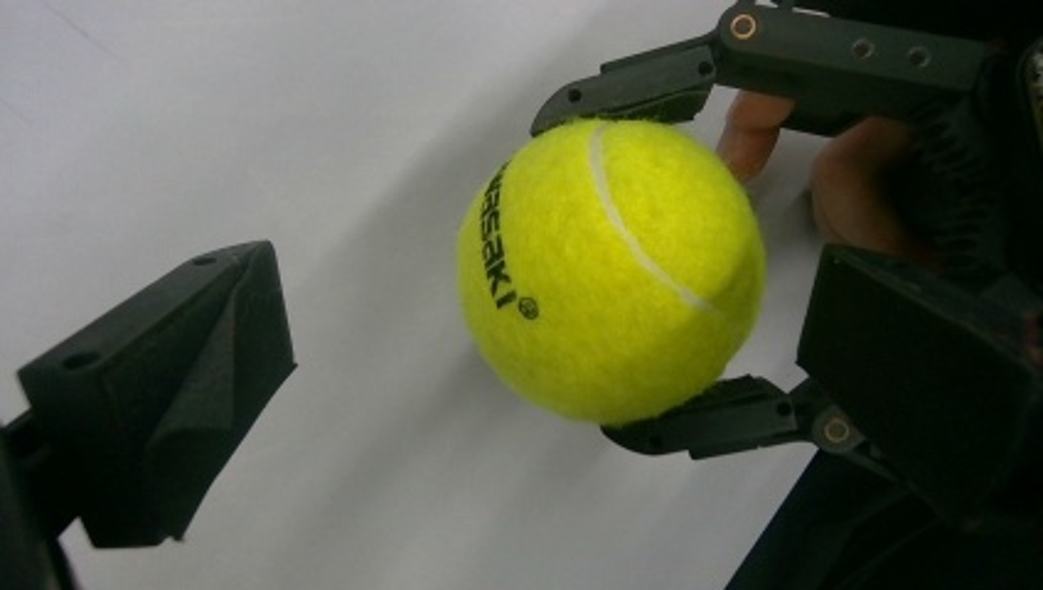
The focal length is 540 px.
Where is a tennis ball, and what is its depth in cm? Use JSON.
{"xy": [611, 247], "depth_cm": 9.3}
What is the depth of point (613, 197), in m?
0.095
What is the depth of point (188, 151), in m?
0.167
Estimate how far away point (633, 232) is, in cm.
9.3
